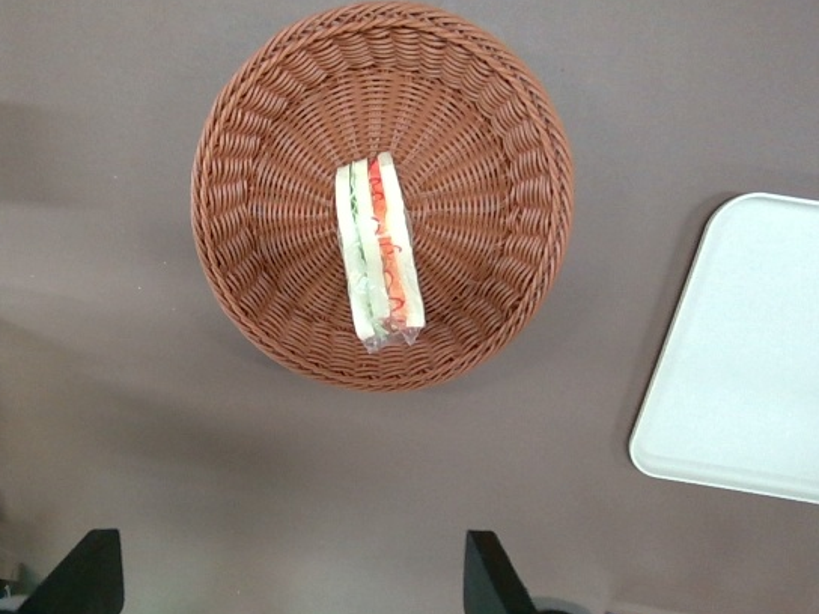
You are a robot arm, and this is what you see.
Operator: Seen from the camera, would moving leftward make the gripper's sideways miss of the sandwich worse?
A: no
B: yes
Robot: B
Operator: Measuring the sandwich's sideways offset from the gripper along the camera's right-to-left axis, is it positive or negative?
A: negative
B: positive
Robot: A
Operator: Is the basket seen at [264, 163]'s pixel x-coordinate less than half the image width?
A: yes
B: no
Robot: A
Operator: Suppose the image is cut in two down the middle and only the left piece is saved. Is the part of the basket seen at [264, 163] in the saved piece?
A: no
B: yes
Robot: B
